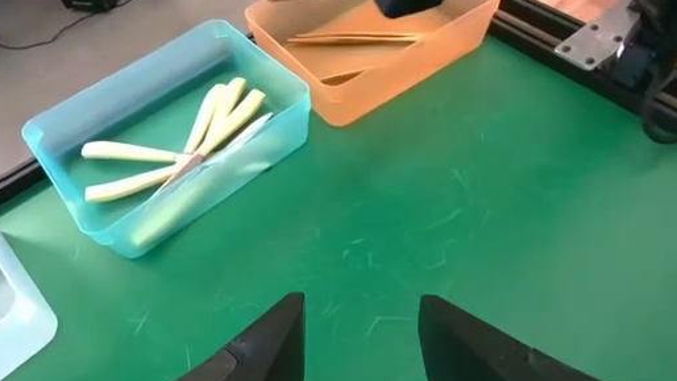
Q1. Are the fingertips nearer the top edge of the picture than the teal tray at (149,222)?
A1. No

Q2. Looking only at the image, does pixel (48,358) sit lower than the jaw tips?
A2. Yes

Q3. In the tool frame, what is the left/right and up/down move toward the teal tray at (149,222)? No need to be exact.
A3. Left 18 centimeters; down 7 centimeters

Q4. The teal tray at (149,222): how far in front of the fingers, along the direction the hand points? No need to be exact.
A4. About 28 centimeters

